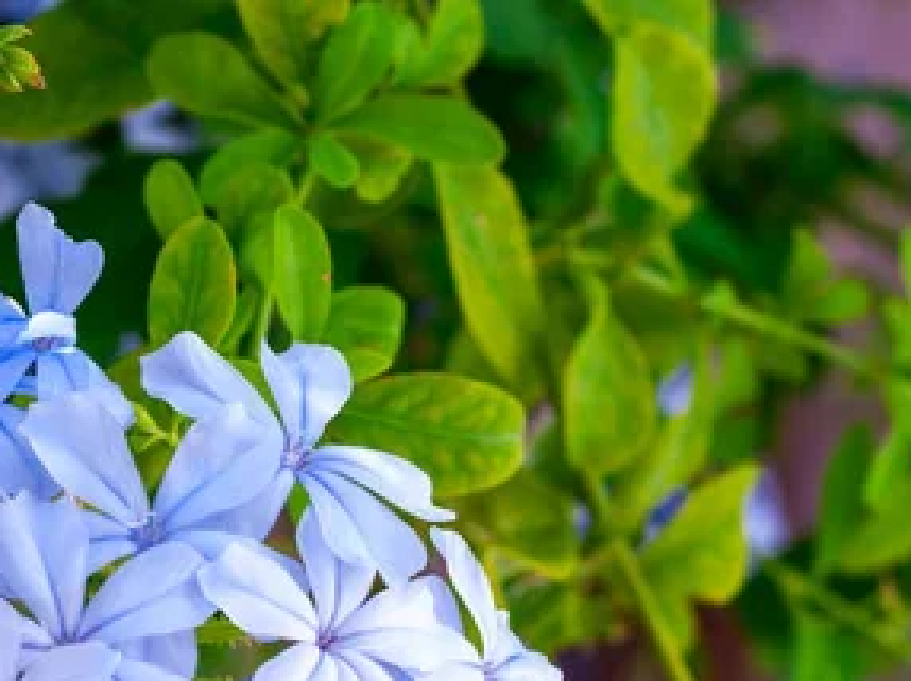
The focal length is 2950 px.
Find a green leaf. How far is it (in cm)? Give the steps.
Position in the image: (495, 272)
Edges: (466, 167), (527, 396)
Apparent size = √((527 - 466)² + (396 - 167)²) = 237 px
Physical size ≈ 3.1 cm
Distance from the camera = focal length × physical size / apparent size = 2950 × 3.1 / 237 = 38.6 cm
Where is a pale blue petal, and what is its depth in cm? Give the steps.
Position in the image: (39, 561)
Edges: (14, 498), (71, 638)
Apparent size = √((71 - 14)² + (638 - 498)²) = 151 px
Physical size ≈ 1.5 cm
Distance from the camera = focal length × physical size / apparent size = 2950 × 1.5 / 151 = 29.3 cm
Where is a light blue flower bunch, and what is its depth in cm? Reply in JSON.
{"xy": [141, 606], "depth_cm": 28.8}
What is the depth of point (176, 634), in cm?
29.2
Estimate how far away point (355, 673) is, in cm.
29.1
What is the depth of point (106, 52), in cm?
39.2
